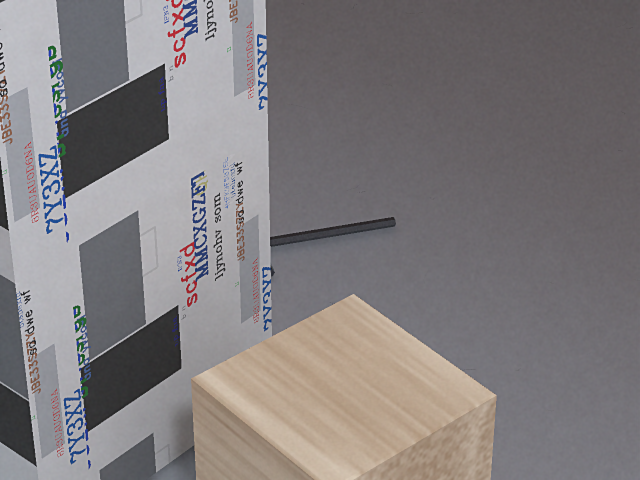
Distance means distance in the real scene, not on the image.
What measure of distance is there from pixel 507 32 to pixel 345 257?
0.165 m

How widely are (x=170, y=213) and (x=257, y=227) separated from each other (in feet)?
0.132

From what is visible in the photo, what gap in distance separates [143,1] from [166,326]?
0.335 ft

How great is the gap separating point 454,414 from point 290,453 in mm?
44

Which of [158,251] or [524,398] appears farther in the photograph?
[524,398]

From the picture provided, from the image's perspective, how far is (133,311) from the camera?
51.1cm

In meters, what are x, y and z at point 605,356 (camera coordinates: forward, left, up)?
(0.593, -0.089, -0.036)

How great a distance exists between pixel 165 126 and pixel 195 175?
0.023 meters

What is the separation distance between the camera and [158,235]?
19.92 inches

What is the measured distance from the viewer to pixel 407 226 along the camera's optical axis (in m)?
0.650

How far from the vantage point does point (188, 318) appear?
20.92 inches

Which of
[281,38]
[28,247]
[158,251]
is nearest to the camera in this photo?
[28,247]

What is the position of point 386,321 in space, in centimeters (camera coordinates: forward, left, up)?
(51.7, -1.8, -2.2)

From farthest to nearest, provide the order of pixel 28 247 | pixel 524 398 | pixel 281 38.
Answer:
pixel 281 38, pixel 524 398, pixel 28 247

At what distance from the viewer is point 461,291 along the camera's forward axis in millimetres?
621

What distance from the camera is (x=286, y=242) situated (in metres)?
0.640

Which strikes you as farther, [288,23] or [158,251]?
[288,23]

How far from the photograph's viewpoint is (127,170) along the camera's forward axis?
1.592ft

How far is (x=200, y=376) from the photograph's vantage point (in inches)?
19.60

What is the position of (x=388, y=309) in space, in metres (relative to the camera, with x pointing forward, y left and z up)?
(0.613, -0.022, -0.022)

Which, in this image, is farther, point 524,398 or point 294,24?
point 294,24

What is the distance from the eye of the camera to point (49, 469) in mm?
510

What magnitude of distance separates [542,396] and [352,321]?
0.291 ft
